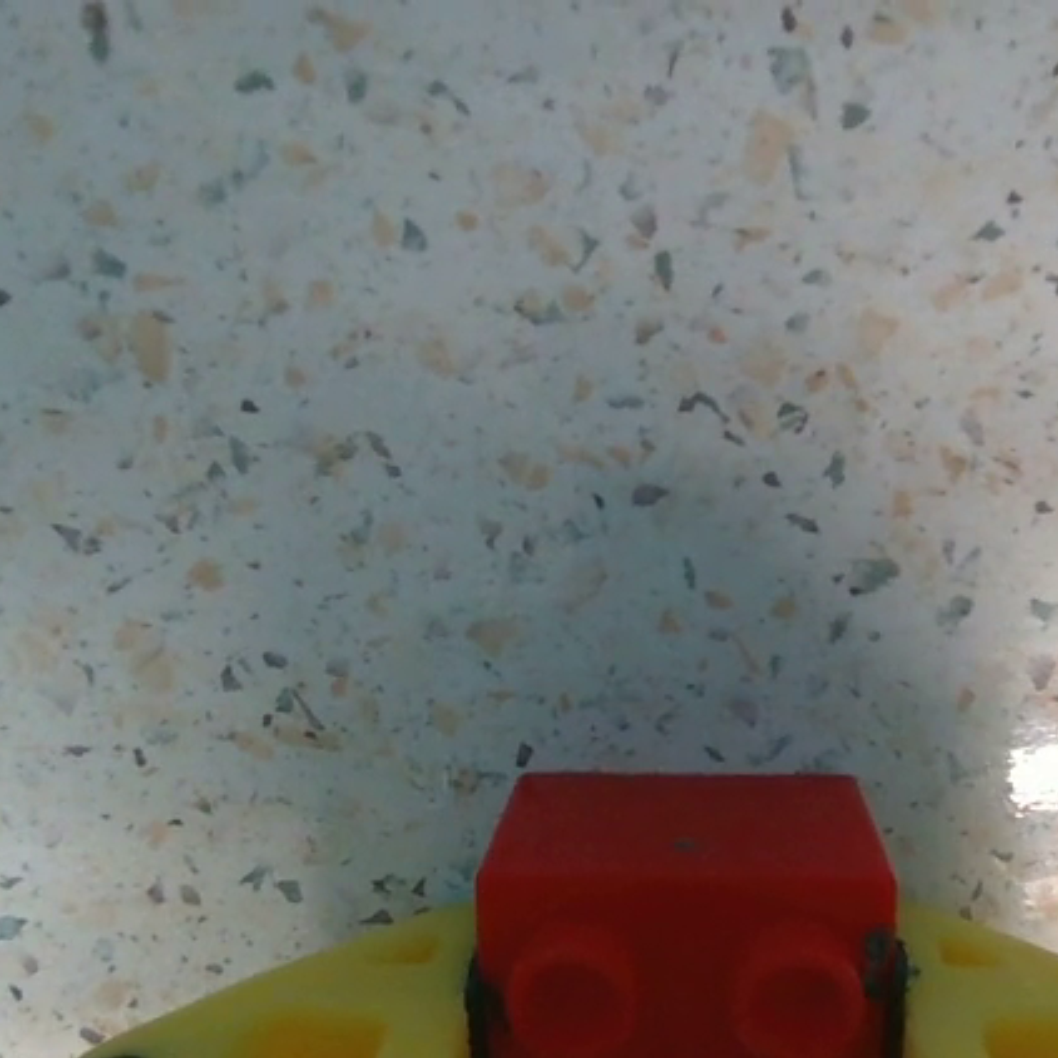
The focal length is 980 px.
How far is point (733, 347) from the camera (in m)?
0.08
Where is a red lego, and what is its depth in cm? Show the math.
Location: (688, 979)
Edges: (477, 989), (898, 989)
Size in pixels = 898 - 477 = 421 px
Physical size ~ 3.2 cm
Depth = focal length * physical size / size in pixels = 980 * 3.2 / 421 = 7.4 cm
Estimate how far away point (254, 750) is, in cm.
9.0
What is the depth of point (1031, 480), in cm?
8.3
